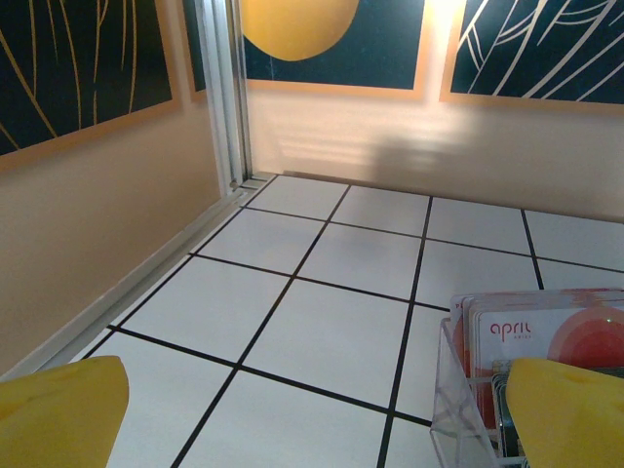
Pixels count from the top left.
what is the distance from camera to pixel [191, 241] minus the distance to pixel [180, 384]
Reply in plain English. Behind pixel [180, 384], at a greater camera distance, sits pixel [191, 241], by 145 millimeters.
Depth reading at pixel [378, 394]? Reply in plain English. The scene depth at pixel [378, 394] is 232 millimeters.
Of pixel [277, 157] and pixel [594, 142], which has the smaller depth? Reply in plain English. In the comparison between pixel [277, 157] and pixel [594, 142], the closer to the camera is pixel [594, 142].
